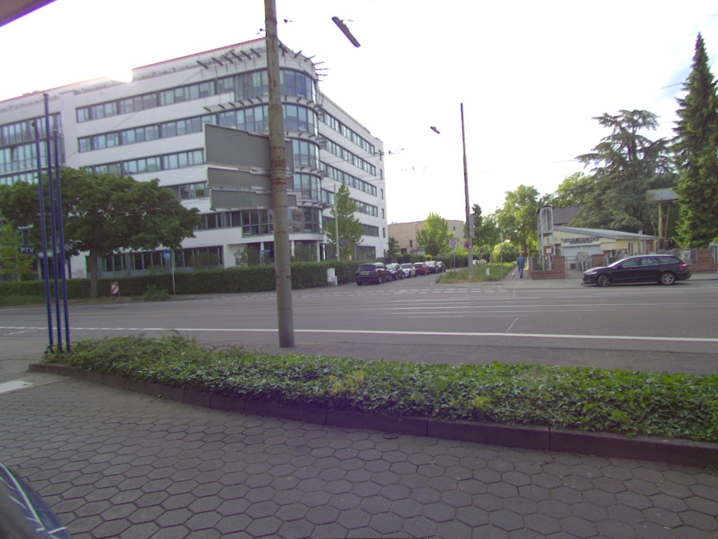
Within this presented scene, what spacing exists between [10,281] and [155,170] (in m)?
21.9

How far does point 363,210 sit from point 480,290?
41.8 metres

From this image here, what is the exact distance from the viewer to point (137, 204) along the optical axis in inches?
1248

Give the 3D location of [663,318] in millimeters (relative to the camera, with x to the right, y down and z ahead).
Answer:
(7465, 1163, 10697)

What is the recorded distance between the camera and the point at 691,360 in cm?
651

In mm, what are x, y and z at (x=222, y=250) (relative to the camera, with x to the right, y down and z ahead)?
(-12985, -1789, 43144)

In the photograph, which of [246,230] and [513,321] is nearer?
[513,321]

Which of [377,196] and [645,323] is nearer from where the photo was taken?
[645,323]

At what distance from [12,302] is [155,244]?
13549 mm

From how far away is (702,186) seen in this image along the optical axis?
122ft

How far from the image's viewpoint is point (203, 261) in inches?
1625

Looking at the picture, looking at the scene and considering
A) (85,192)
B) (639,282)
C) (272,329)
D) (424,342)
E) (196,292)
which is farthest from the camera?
(196,292)

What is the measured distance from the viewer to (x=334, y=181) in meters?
55.2

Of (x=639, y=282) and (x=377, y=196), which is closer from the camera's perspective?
(x=639, y=282)

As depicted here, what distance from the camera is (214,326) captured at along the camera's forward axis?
14.8 meters

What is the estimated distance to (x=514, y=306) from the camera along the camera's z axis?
593 inches

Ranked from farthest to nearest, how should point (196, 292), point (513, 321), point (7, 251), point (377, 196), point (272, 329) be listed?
point (377, 196) → point (7, 251) → point (196, 292) → point (272, 329) → point (513, 321)

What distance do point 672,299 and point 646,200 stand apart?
6040 centimetres

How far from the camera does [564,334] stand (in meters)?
9.63

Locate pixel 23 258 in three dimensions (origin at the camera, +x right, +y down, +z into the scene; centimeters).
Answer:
(-3160, -105, 4339)

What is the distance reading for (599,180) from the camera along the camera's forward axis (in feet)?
240

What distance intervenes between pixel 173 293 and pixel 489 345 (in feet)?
103

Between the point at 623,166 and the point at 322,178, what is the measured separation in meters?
52.5
